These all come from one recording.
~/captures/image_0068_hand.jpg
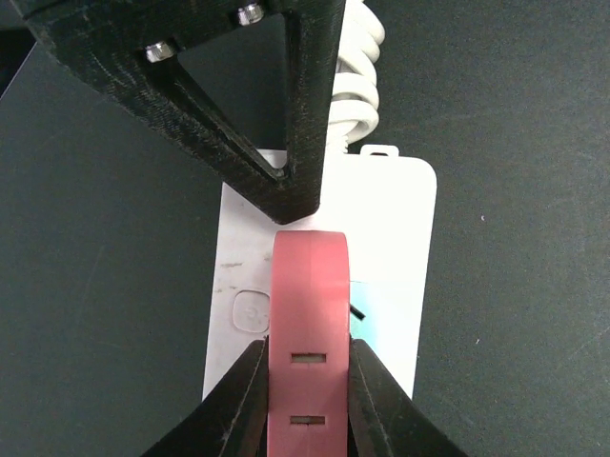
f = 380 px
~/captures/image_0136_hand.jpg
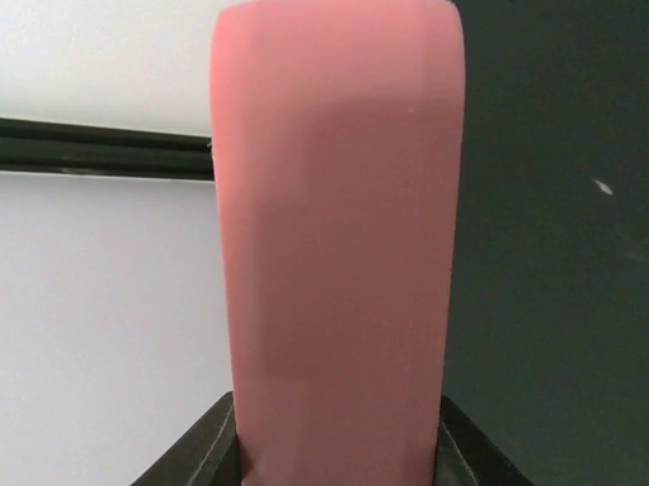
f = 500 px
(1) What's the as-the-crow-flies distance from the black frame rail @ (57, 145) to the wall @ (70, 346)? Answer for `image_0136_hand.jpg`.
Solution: 15.6 cm
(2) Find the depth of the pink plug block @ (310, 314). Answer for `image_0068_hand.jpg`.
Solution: 7.5 cm
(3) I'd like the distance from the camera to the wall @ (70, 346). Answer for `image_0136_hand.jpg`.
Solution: 34.2 cm
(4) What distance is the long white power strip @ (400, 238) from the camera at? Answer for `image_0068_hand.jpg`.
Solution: 12.5 cm
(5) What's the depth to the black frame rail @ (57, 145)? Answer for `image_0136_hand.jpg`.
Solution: 38.6 cm
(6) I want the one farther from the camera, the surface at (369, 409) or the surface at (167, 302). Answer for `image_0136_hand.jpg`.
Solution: the surface at (167, 302)
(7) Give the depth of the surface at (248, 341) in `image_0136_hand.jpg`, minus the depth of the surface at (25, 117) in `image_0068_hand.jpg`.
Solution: -14.2 cm
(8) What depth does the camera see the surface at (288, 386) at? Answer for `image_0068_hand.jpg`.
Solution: 7.3 cm
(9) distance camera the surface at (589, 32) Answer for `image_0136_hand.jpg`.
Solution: 24.3 cm
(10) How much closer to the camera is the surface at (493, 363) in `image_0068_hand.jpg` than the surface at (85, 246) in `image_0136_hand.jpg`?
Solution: 24.0 cm
